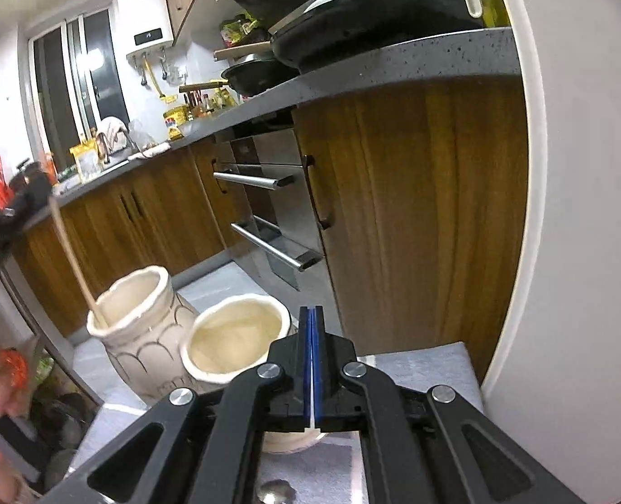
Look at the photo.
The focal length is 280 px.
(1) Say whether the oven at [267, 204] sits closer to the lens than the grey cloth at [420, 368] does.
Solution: No.
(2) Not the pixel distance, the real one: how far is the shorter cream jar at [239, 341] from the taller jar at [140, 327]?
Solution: 8.4 cm.
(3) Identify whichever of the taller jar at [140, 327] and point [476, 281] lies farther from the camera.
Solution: Point [476, 281].
